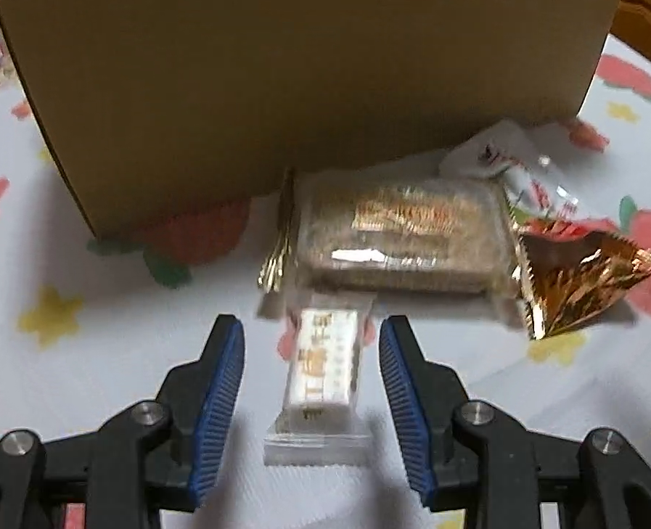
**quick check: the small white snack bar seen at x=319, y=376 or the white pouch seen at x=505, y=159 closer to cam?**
The small white snack bar is closer.

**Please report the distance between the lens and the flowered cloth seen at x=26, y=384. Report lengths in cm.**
I'd estimate 14.7 centimetres.

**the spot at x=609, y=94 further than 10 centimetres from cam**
yes

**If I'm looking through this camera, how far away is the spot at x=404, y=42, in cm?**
Around 16.7 centimetres.

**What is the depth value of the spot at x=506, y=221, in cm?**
About 17.8 centimetres from the camera.

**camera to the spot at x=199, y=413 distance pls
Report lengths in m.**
It's roughly 0.082 metres from the lens.

